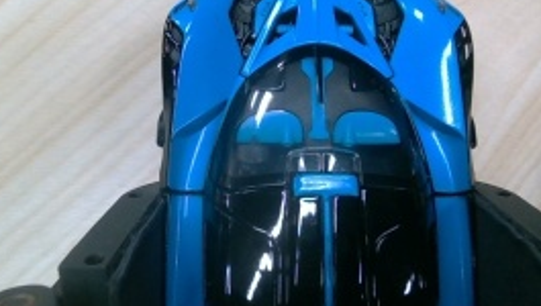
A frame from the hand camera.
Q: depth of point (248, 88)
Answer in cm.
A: ~8.6 cm.
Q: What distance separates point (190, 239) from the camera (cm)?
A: ~7.9 cm.
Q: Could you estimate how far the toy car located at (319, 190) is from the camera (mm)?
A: ~76 mm.
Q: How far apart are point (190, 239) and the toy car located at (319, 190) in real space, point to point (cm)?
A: ~2.5 cm.
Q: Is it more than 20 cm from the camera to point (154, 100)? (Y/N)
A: N.
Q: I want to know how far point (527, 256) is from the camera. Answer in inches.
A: ~2.6 in.
